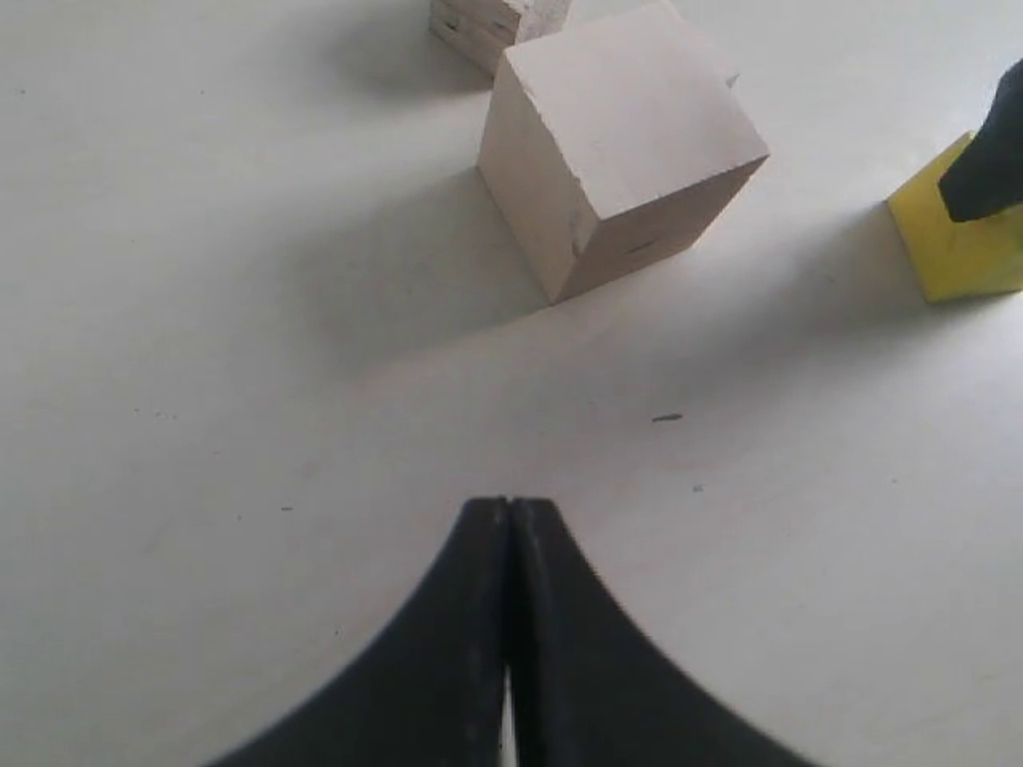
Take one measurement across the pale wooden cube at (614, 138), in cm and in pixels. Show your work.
Real size ≈ 10.9 cm
Opposite edges: (496, 199), (724, 83)
Size in pixels = √((724 − 496)² + (199 − 83)²) = 256 px
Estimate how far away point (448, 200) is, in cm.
36.5
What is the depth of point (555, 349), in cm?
34.8
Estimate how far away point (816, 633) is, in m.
0.325
